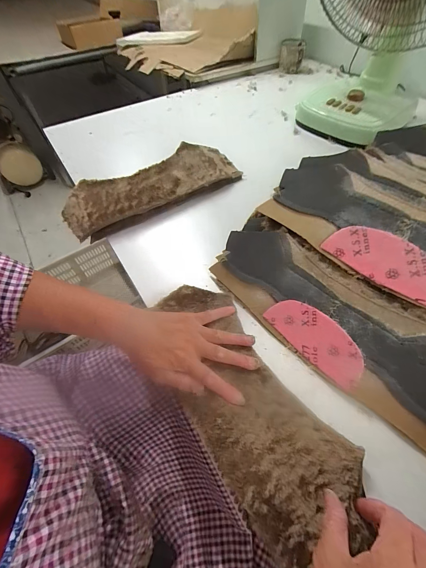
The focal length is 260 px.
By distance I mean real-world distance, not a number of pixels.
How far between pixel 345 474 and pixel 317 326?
0.157 meters

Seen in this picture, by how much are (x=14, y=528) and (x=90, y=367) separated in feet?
0.798

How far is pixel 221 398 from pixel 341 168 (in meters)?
0.350

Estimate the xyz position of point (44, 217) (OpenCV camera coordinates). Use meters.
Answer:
(-1.025, -0.404, 1.560)

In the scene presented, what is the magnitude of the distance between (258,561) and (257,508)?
0.762ft

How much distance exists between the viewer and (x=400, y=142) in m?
0.406

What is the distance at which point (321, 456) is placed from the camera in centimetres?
26.7

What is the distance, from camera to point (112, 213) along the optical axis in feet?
1.541

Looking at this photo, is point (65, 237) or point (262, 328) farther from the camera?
point (65, 237)

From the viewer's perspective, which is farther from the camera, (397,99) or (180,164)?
(397,99)

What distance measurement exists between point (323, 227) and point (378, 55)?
1.909 feet

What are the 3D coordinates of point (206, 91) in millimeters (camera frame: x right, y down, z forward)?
(-22, -635, 842)

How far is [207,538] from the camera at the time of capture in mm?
390

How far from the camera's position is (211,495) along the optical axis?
1.319 ft

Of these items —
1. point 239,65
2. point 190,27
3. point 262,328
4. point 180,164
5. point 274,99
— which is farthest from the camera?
point 190,27

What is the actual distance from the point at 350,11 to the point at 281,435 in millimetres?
849

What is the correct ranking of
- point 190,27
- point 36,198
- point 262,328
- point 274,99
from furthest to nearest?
point 36,198 > point 190,27 > point 274,99 > point 262,328

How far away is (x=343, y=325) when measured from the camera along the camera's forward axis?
319 millimetres

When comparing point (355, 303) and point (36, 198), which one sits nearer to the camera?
point (355, 303)

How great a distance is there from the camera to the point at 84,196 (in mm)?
489

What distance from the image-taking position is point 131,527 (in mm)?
320

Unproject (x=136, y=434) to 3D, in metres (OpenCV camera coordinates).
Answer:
(-0.120, 0.237, 0.402)

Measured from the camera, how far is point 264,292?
1.216 feet
